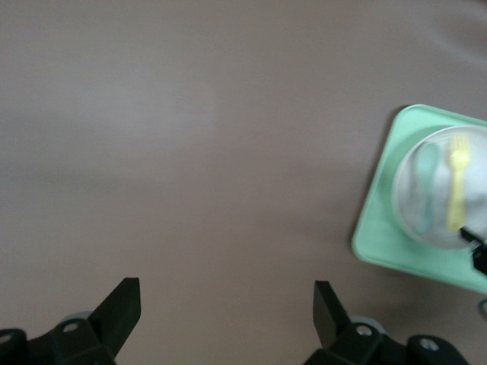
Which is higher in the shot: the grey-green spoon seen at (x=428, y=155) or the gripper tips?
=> The grey-green spoon seen at (x=428, y=155) is higher in the shot.
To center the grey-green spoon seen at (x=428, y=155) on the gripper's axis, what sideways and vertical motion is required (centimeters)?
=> It's 31cm right and 8cm up.
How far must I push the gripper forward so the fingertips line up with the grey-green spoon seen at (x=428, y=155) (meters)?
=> 0.32m ahead.
